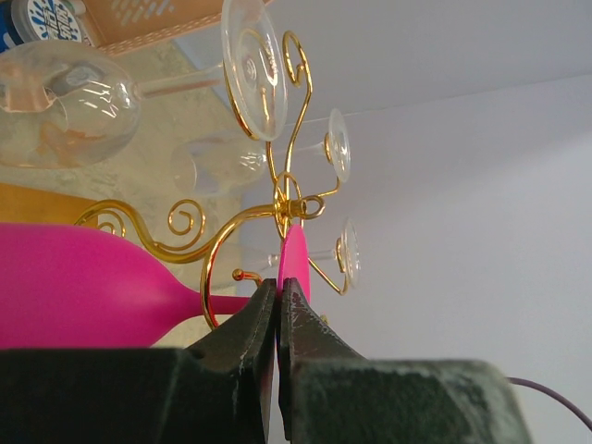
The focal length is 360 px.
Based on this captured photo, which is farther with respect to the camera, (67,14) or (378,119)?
(378,119)

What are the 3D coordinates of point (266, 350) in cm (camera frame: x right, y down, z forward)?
(-0.8, 3.1, 9.0)

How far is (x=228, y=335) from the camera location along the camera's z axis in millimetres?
87

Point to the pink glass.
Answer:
(83, 287)

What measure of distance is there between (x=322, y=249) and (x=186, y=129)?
0.400 meters

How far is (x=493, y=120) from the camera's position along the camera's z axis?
32.76 inches

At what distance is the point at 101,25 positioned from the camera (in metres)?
0.482

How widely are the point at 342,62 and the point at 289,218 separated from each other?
0.622 meters

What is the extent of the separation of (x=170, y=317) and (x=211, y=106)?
74.0cm

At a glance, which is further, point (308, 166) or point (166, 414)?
point (308, 166)

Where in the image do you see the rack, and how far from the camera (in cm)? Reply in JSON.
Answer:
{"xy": [231, 227], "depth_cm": 16.5}

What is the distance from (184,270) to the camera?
0.661 metres

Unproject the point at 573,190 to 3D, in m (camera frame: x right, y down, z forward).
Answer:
(0.573, -0.074, 0.748)

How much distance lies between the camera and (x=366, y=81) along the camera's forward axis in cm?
83.1

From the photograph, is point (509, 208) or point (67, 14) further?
point (509, 208)

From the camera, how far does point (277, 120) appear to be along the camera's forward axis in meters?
0.197

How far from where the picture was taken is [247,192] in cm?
95.4

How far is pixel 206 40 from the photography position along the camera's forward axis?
70.9 cm

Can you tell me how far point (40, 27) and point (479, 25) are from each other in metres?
0.705
